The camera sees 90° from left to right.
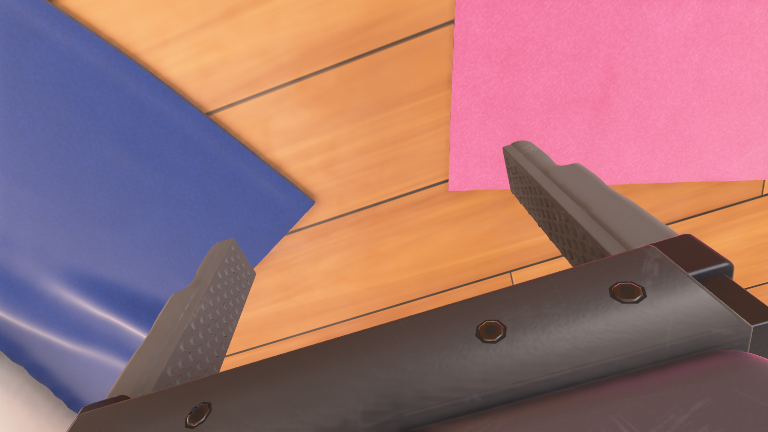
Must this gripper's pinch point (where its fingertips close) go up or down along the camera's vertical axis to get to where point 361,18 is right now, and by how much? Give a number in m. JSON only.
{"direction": "up", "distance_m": 0.127}

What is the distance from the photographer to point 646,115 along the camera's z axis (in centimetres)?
29.3

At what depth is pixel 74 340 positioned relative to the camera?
1.173ft

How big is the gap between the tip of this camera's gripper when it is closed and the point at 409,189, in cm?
16.0

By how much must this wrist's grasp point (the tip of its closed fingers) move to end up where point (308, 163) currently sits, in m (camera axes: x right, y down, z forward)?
(-0.053, -0.040, 0.141)

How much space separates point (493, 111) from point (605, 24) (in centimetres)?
8.9

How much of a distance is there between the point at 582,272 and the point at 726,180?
0.365 meters

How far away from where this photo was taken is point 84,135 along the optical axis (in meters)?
0.274

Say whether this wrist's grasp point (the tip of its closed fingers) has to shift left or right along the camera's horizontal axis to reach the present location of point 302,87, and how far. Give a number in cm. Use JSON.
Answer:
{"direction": "left", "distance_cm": 5.2}

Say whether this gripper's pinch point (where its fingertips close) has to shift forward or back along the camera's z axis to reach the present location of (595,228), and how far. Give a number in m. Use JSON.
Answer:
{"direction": "back", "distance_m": 0.065}

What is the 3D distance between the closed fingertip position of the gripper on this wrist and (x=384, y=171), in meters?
0.152

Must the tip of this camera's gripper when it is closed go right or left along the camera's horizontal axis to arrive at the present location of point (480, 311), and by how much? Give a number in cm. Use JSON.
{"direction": "right", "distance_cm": 2.1}

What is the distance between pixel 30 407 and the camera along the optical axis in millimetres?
367

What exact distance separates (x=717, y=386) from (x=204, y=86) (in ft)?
0.968

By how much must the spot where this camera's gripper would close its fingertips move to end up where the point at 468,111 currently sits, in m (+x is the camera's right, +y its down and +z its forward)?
(0.067, -0.076, 0.128)

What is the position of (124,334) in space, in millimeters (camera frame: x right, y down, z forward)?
(-245, 112, 365)

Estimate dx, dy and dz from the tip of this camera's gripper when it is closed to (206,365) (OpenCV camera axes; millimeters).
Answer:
(-48, 46, -39)

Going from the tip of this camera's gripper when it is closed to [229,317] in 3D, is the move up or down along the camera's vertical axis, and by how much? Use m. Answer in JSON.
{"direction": "down", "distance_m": 0.036}

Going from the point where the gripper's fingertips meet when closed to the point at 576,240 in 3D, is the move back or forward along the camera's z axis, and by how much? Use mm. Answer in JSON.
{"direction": "back", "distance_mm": 56}

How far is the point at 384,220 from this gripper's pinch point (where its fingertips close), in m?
0.170
